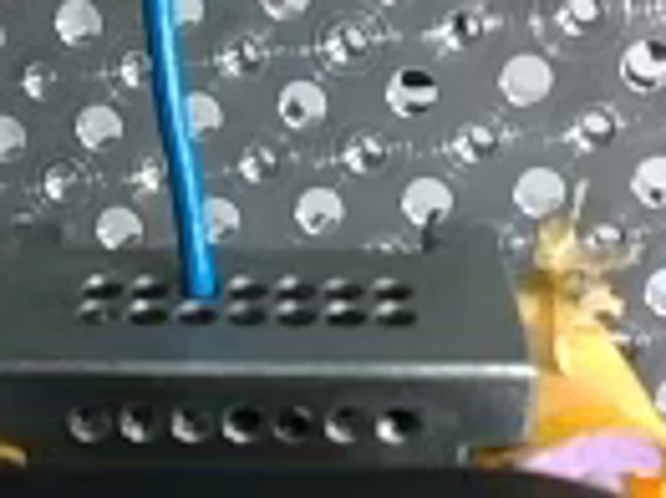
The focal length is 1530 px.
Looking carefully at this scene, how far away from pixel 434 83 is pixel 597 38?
29 millimetres

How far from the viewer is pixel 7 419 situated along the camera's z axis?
0.110 meters

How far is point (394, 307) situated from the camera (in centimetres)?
11.5

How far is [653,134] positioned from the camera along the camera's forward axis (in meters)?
0.278

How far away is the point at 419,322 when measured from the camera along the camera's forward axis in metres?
0.113

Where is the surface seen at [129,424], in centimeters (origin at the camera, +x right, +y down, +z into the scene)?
(-1.5, 1.3, 11.0)

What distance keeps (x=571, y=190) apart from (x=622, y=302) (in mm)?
29

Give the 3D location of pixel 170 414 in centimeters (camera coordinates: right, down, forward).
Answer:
(-1.2, 1.2, 10.9)

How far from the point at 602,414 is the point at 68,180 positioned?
0.637 ft

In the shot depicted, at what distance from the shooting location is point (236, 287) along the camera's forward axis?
117mm

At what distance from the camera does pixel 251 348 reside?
11.0 centimetres

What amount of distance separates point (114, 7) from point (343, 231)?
5.9 centimetres

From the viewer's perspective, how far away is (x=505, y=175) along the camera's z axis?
10.98 inches

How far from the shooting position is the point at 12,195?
295 millimetres

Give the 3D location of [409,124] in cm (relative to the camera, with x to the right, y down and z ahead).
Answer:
(1.4, -2.2, 27.6)

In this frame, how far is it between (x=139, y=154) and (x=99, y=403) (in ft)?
0.594

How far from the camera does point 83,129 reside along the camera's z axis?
0.288 meters

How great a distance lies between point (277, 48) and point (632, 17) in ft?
0.204
